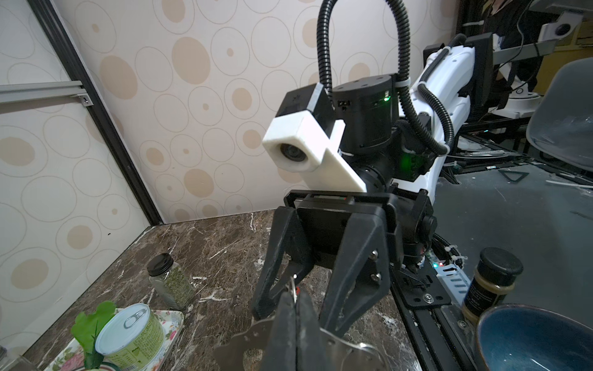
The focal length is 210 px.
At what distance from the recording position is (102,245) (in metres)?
0.598

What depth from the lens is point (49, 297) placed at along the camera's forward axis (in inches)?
18.64

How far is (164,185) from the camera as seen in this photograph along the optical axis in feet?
2.404

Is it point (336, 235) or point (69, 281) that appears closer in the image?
point (336, 235)

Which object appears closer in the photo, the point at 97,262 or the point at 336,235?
the point at 336,235

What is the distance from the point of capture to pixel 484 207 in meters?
0.508

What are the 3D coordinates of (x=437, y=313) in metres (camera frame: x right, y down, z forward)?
(0.229, 0.192, 0.330)

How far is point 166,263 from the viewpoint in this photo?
0.387m

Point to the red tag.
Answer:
[297, 291]

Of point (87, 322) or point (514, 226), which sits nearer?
point (87, 322)

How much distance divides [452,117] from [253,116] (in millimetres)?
482

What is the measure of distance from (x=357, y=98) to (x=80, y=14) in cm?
76.9

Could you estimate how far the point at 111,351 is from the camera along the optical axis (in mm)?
303

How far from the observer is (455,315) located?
0.321 metres

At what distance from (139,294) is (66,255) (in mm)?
229

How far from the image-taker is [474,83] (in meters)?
0.356

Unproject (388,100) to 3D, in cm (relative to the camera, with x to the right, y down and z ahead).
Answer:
(8.8, -7.4, 19.4)

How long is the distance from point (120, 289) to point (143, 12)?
2.108 ft
